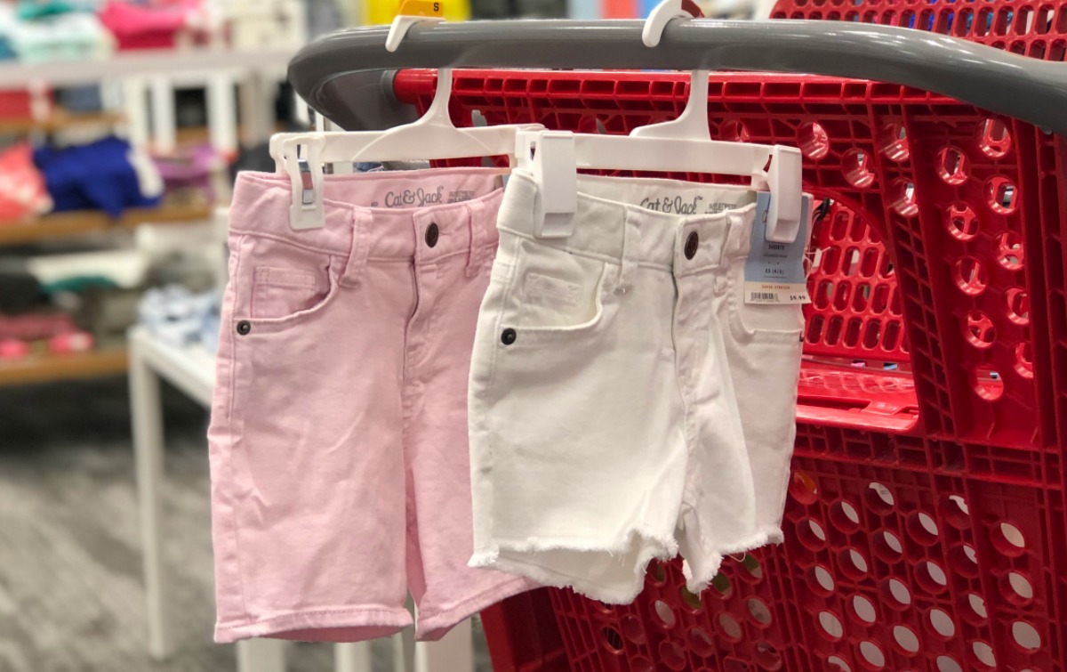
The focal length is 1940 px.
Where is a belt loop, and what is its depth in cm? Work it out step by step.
Location: (357, 251)
Endpoints: (350, 287), (364, 213)
Size in pixels = sqrt((364 - 350)^2 + (287 - 213)^2) = 75 px
Actual size: about 5.3 cm
Depth = focal length * actual size / size in pixels = 1940 * 5.3 / 75 = 137.1 cm
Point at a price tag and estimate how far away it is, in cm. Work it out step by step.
Location: (777, 260)
Endpoints: (769, 195), (774, 303)
Size in pixels = sqrt((774 - 769)^2 + (303 - 195)^2) = 108 px
Actual size: about 7.5 cm
Depth = focal length * actual size / size in pixels = 1940 * 7.5 / 108 = 134.7 cm
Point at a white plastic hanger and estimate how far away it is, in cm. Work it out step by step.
Location: (383, 142)
Endpoints: (276, 170), (539, 125)
Size in pixels = sqrt((539 - 276)^2 + (170 - 125)^2) = 267 px
Actual size: about 19.5 cm
Depth = focal length * actual size / size in pixels = 1940 * 19.5 / 267 = 141.7 cm
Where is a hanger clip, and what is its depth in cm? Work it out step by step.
Location: (550, 179)
Endpoints: (543, 131), (560, 238)
Size in pixels = sqrt((560 - 543)^2 + (238 - 131)^2) = 108 px
Actual size: about 6.8 cm
Depth = focal length * actual size / size in pixels = 1940 * 6.8 / 108 = 122.1 cm
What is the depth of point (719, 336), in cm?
130.7
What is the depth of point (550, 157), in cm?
122.7
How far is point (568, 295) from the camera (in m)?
1.25
